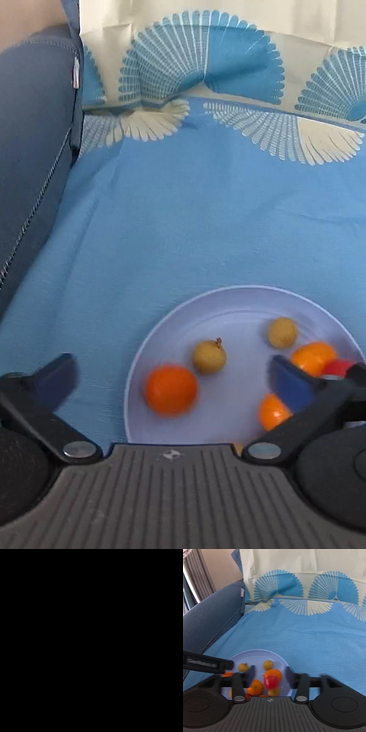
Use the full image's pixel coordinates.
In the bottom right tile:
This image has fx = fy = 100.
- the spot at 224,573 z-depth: 68.5 centimeters
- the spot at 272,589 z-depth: 48.3 centimeters
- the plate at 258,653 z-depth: 28.6 centimeters
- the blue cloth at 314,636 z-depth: 31.8 centimeters
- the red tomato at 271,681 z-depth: 20.6 centimeters
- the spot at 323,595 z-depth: 43.4 centimeters
